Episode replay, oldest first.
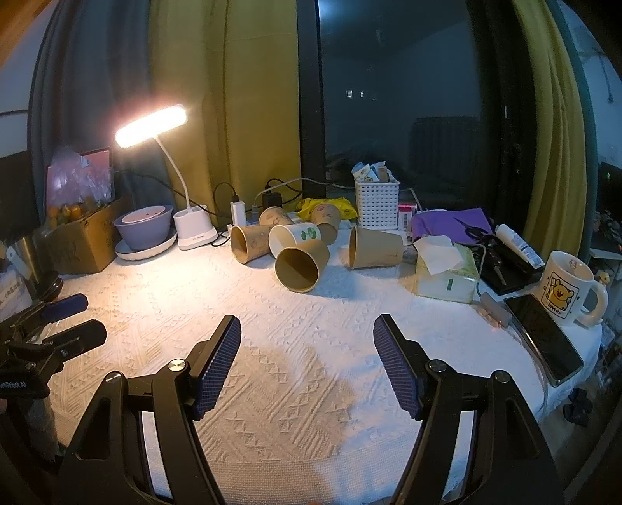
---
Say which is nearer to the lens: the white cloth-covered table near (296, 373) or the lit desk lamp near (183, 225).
white cloth-covered table
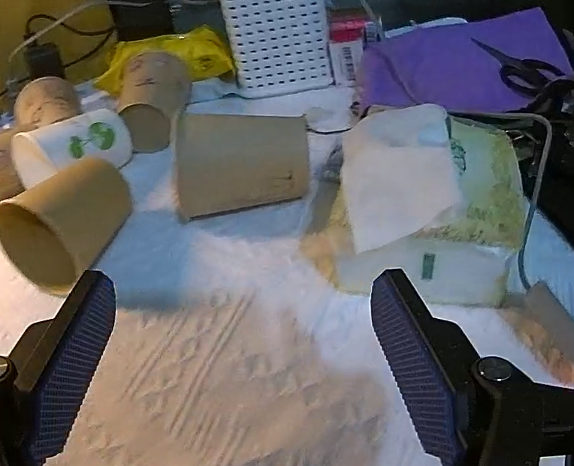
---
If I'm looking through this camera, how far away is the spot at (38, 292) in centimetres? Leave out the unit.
27.4
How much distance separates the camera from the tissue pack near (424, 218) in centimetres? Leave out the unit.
19.9
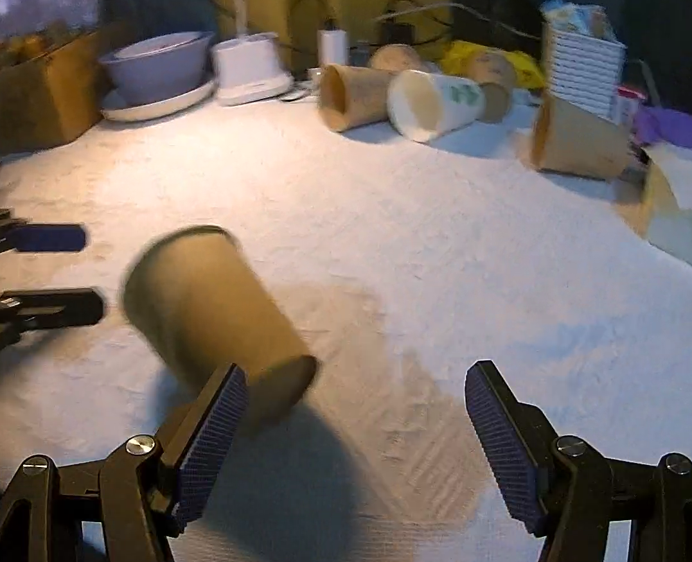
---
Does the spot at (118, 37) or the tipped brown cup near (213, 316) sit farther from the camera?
spot at (118, 37)
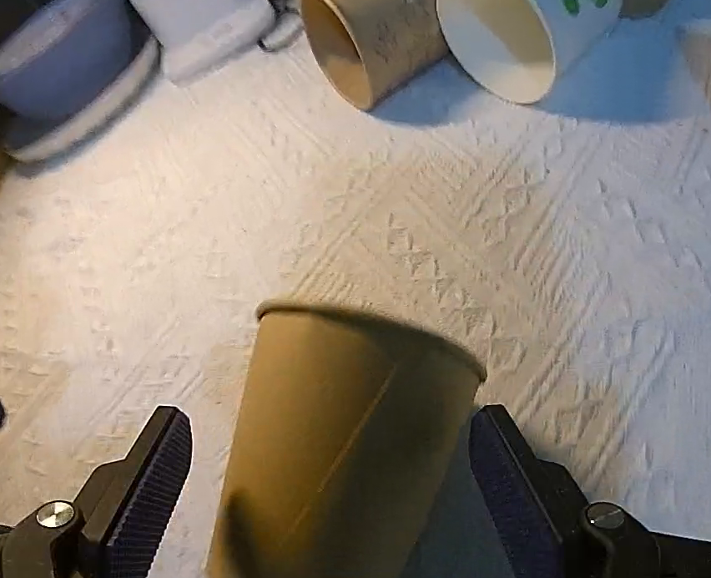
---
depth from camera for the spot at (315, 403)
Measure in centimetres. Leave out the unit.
11.7
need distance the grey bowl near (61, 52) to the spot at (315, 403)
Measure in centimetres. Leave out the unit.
36.4
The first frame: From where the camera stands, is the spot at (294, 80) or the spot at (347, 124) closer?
spot at (294, 80)
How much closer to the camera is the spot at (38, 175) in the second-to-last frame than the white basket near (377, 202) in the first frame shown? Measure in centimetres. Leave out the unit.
17.0
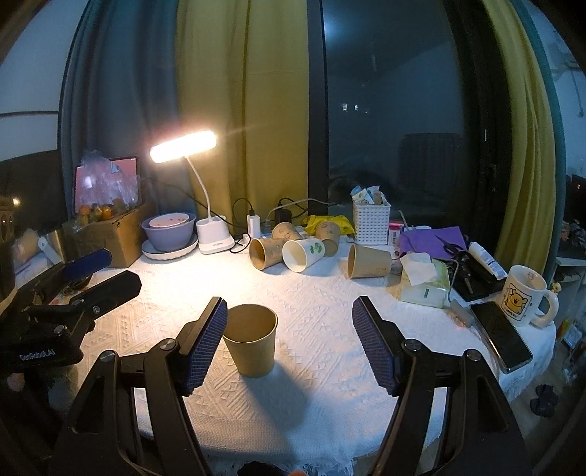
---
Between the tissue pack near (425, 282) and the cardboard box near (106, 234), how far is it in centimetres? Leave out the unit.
71.8
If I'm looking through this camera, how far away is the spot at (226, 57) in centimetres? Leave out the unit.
44.7
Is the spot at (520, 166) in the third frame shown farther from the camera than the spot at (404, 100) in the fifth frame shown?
no
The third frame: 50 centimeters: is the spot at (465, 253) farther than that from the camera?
no
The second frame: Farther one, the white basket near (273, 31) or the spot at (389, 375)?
white basket near (273, 31)
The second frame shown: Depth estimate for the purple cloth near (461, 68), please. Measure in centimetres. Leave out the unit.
36.9
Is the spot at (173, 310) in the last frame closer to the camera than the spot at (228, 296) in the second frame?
no
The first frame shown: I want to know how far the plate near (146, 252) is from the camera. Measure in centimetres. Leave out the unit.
45.7
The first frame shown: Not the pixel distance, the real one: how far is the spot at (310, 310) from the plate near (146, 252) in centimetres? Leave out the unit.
40.3
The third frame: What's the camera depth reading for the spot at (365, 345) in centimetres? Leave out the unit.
20.6
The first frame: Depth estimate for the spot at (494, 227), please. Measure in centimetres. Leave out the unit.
42.8
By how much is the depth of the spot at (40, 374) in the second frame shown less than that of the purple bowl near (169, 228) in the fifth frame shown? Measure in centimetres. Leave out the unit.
45.2
